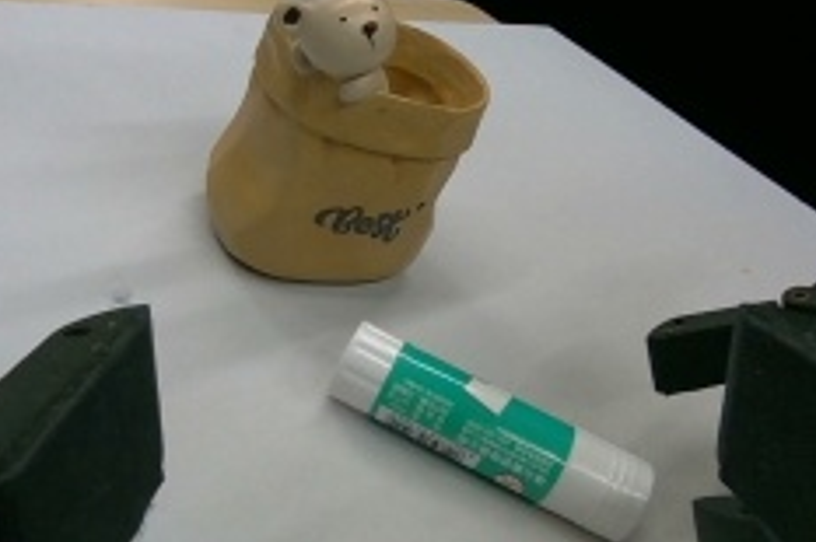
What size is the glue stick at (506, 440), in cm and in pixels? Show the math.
True size ~ 9.7 cm
Endpoints: (340, 356), (643, 510)
Size in the image = sqrt((643 - 340)**2 + (510 - 356)**2) = 340 px
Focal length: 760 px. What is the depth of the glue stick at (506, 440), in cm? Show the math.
Depth = focal length * true size / size in the image = 760 * 9.7 / 340 = 21.7 cm
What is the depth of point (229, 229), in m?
0.258
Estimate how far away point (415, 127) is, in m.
0.236
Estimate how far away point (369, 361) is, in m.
0.221
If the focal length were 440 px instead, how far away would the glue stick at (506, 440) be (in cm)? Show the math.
Depth = focal length * true size / size in the image = 440 * 9.7 / 340 = 12.6 cm
